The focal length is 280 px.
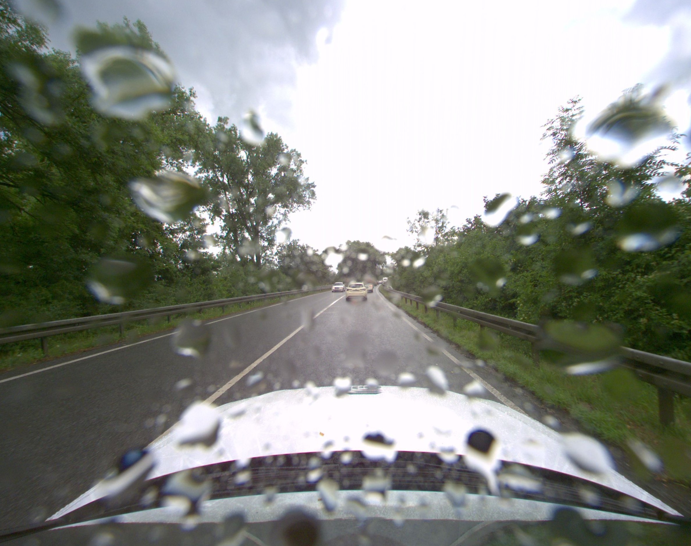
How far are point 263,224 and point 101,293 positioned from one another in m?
29.6

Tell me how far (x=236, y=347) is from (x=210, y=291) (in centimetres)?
1224

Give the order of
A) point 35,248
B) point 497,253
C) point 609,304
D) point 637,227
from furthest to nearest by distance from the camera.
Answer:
1. point 35,248
2. point 497,253
3. point 609,304
4. point 637,227

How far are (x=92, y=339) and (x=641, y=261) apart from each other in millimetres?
13054

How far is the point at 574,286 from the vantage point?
18.9 ft

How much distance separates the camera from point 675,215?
489cm

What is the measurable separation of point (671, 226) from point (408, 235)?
3369cm

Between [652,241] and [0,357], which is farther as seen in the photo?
[0,357]

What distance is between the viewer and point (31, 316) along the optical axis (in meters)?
8.08

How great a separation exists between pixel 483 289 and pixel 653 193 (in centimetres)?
488

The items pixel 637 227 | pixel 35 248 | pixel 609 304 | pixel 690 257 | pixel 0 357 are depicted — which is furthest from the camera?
pixel 35 248

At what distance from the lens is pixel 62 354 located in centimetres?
630

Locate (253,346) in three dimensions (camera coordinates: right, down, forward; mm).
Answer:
(-2211, 1761, 6839)

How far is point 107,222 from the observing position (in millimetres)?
10141

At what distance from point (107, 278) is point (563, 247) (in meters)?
16.9

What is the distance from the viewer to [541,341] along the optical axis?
4.24m

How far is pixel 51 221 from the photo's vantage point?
1195 cm

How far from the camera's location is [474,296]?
33.1 ft

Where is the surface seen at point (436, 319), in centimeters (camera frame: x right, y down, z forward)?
(332, 168, 1014)

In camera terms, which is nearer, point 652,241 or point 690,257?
point 690,257

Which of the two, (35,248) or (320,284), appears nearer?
(35,248)

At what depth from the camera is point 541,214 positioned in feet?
23.5

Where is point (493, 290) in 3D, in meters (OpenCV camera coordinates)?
(4.92, 0.59, 9.18)
